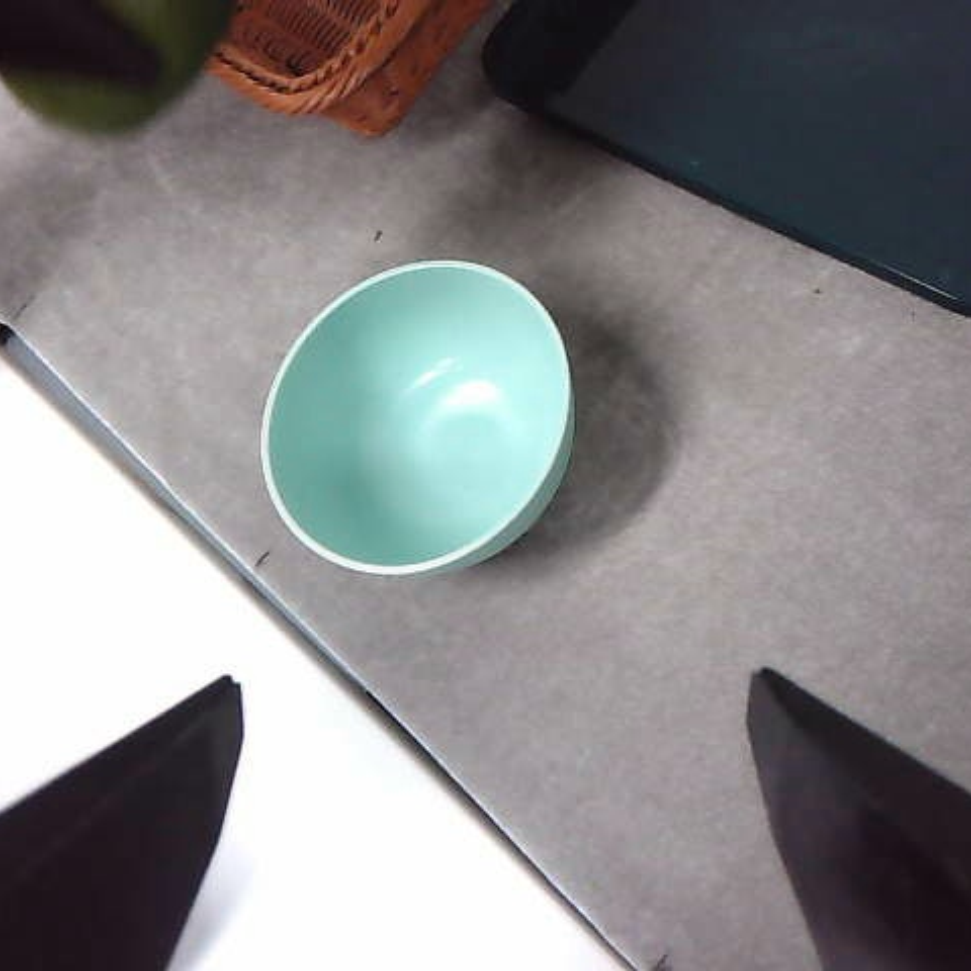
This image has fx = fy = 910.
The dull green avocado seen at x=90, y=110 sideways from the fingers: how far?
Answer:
8.8 cm to the left.
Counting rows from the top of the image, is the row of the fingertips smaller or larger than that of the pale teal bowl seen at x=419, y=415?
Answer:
The row number is larger for the fingertips.
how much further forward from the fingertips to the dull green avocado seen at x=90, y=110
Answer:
The dull green avocado seen at x=90, y=110 is 10.9 cm ahead.
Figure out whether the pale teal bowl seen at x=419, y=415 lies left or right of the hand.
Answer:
Left.
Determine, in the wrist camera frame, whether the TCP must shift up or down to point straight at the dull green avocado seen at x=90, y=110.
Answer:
Needs to go up.
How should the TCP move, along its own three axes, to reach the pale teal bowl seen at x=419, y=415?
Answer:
In the end effector's own frame, reaching the pale teal bowl seen at x=419, y=415 takes a move of 3.2 cm to the left, 4.0 cm down and 26.4 cm forward.
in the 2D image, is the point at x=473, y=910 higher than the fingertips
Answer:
No.
